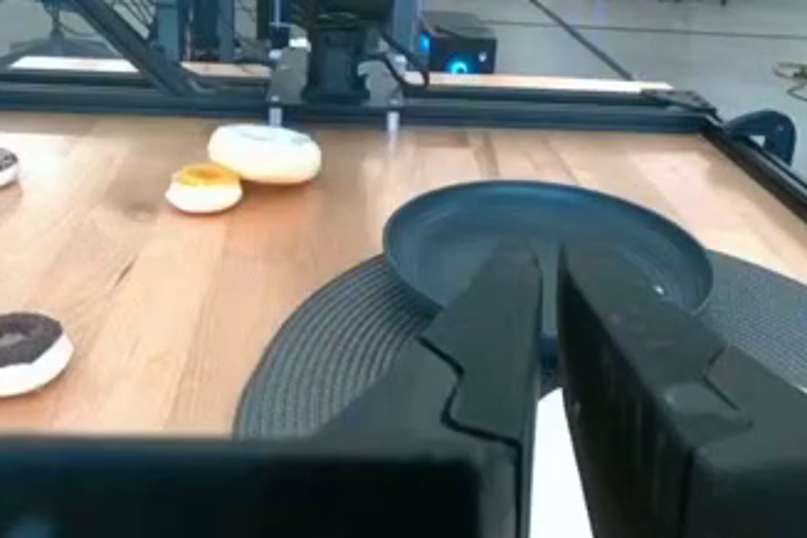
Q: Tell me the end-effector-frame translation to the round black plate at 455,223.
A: 1.3 cm left, 16.1 cm down and 37.2 cm forward
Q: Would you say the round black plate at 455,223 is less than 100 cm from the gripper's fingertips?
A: yes
